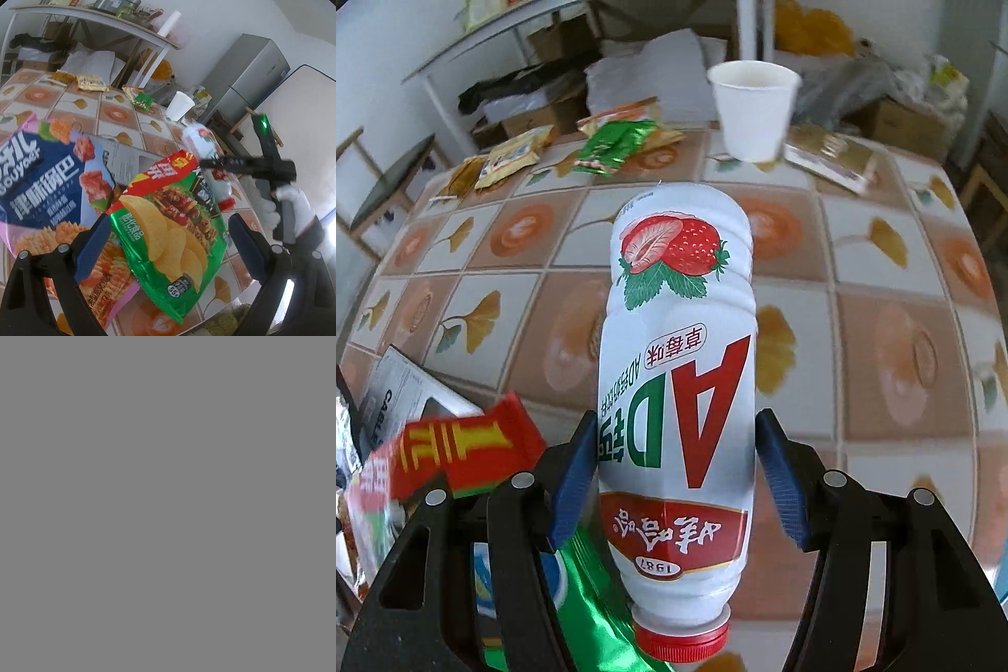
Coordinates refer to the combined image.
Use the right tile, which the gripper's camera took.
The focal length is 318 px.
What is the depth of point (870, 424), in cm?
14.9
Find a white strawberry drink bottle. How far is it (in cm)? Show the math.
Pixel: (679, 311)
Opposite edges: (597, 422), (754, 425)
Apparent size = sqrt((754 - 597)**2 + (425 - 422)**2) = 157 px
Physical size ~ 5.4 cm
Distance from the camera = focal length * physical size / apparent size = 318 * 5.4 / 157 = 10.9 cm
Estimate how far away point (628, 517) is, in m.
0.09
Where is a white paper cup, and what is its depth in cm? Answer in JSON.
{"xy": [754, 109], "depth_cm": 18.2}
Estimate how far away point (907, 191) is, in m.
0.22
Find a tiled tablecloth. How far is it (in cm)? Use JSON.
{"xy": [880, 311], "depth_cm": 17.7}
